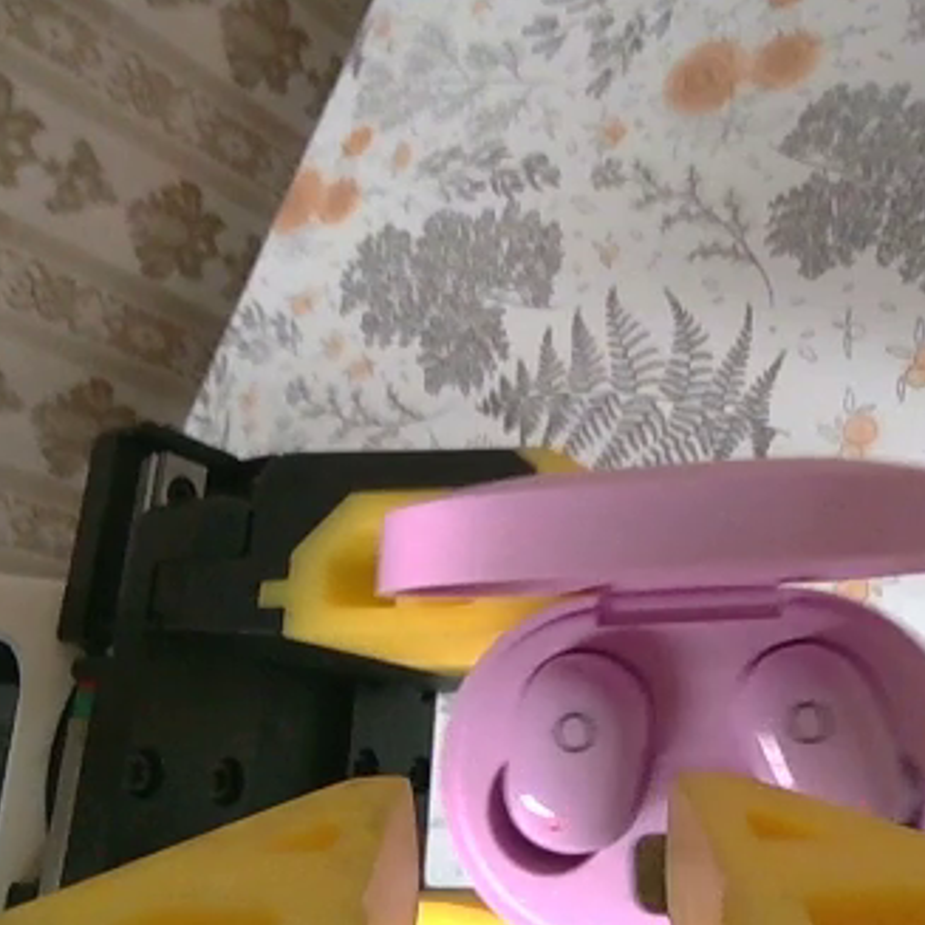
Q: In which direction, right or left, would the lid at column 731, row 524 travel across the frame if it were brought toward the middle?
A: left
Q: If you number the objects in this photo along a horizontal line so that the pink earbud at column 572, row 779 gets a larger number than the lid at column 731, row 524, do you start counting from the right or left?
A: right
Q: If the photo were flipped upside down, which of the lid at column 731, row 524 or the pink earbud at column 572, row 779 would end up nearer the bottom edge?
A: the lid
